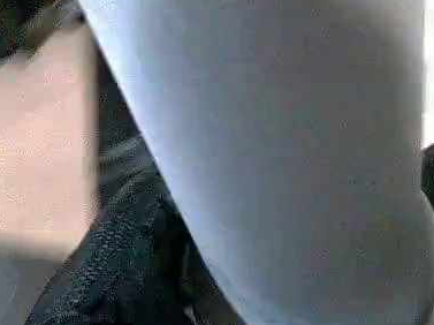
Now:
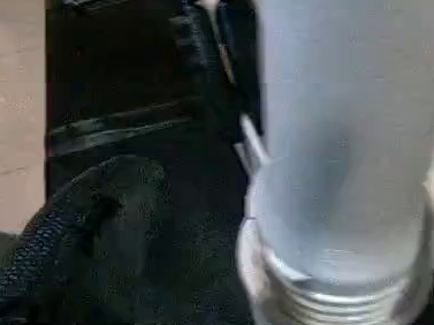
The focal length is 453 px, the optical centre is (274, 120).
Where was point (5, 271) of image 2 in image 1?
on the gripper
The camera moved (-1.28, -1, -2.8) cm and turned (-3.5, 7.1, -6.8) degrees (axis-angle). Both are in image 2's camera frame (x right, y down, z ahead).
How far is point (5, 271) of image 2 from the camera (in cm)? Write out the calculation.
In image 1: it moves with the camera, so can't triangulate
Depth by eye ≈ 6.2 cm
